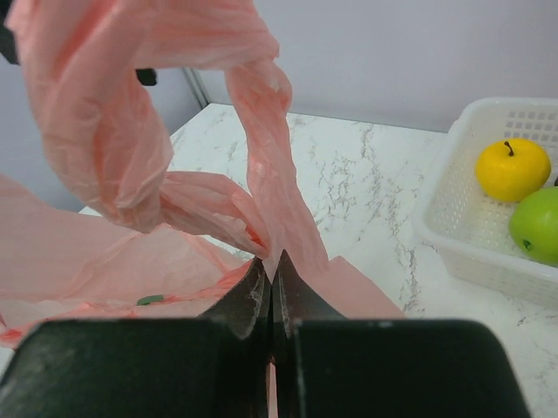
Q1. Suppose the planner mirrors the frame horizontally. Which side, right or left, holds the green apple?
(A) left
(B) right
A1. (A) left

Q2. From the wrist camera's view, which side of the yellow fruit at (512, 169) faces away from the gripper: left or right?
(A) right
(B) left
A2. (A) right

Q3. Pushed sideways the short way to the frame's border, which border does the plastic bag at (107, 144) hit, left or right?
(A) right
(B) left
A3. (B) left

